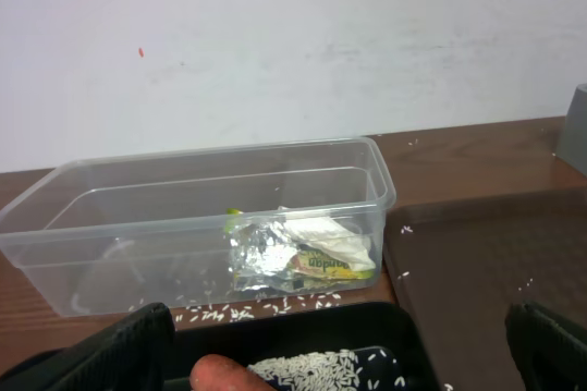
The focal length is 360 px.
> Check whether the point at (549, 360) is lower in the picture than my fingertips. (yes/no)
yes
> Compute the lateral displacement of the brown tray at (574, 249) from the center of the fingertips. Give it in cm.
23.1 to the right
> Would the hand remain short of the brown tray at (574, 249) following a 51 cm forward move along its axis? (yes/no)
no
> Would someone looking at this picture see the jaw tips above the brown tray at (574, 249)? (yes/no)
no
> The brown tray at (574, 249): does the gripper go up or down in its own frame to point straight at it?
down
